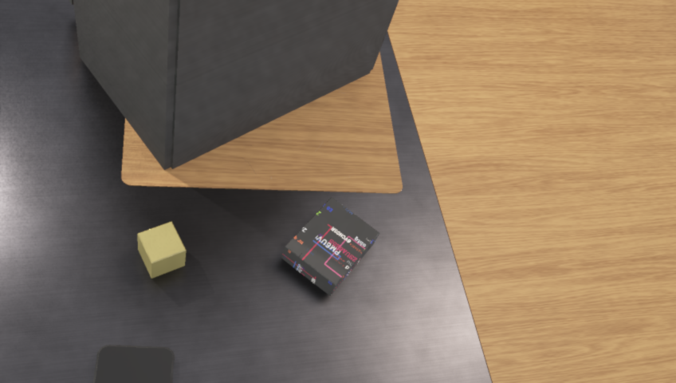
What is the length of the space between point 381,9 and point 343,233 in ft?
0.883

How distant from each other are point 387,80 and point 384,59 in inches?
1.45

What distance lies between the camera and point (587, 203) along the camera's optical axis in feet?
6.367

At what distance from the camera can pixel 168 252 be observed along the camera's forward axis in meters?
0.732

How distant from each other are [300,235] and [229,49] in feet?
0.688

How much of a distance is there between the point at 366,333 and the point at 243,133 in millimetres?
280

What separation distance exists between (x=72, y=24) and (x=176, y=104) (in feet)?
0.896

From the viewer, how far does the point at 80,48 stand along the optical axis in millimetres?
861

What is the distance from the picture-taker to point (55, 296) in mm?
721

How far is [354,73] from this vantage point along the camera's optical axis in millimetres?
940

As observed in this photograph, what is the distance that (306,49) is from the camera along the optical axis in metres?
0.812

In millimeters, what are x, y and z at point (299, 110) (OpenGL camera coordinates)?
(-48, 101, -910)

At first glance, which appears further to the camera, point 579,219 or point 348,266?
point 579,219

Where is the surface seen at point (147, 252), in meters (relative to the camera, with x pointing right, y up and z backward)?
(-0.190, -0.061, -0.727)

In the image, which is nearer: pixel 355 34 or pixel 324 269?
pixel 324 269

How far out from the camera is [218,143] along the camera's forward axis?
84.7 centimetres

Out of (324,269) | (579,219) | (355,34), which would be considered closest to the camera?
(324,269)

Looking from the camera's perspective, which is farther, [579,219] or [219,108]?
[579,219]

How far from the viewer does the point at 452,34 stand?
2.178 m

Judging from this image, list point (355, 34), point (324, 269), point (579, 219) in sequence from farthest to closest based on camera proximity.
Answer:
1. point (579, 219)
2. point (355, 34)
3. point (324, 269)

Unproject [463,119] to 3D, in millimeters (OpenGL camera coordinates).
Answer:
(346, 199, -2006)

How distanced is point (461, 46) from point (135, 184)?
5.043ft

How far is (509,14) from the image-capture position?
7.490ft
